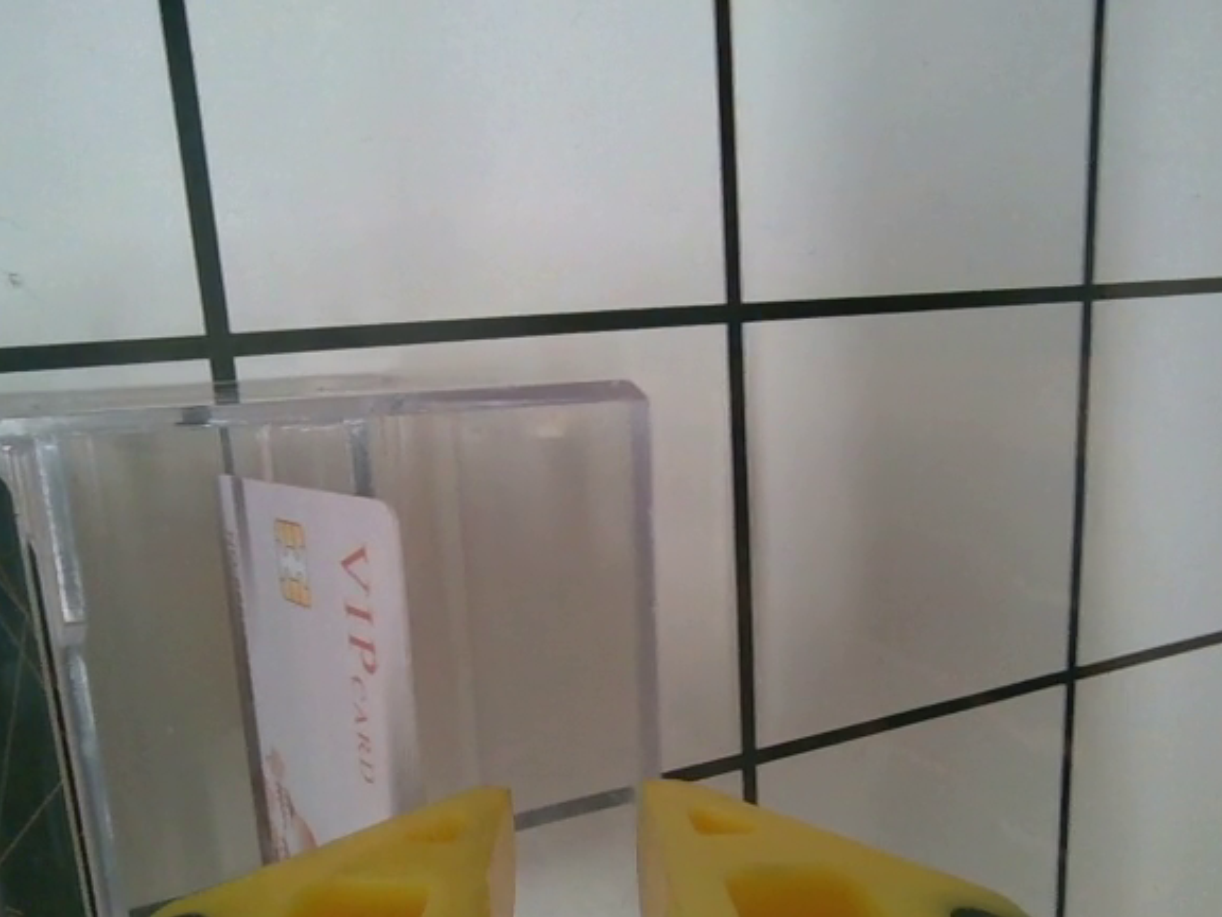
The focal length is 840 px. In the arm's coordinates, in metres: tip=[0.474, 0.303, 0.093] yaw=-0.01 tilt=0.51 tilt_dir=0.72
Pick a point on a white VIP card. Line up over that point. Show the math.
White VIP card: pixel (315, 557)
Going straight down, the gripper lands at: (427, 656)
Offset right in the picture: about -0.024 m
Offset up in the picture: about 0.030 m
Picture right, in the arm's axes = (cos(yaw), sin(yaw)) = (cos(-0.01), sin(-0.01)) = (1.000, -0.010)
Picture up, in the arm's axes = (-sin(yaw), cos(yaw)) = (0.010, 1.000)
Move = offset right * picture right + offset up * picture up = -0.024 * (1.000, -0.010) + 0.030 * (0.010, 1.000) = (-0.024, 0.030) m
Goal = tip + move = (0.474, 0.303) + (-0.024, 0.030) = (0.450, 0.333) m
Distance to move = sqrt((-0.024)^2 + 0.030^2) = 0.038 m
Lined up already (within 0.02 m)? 0.038 >= 0.02, so no
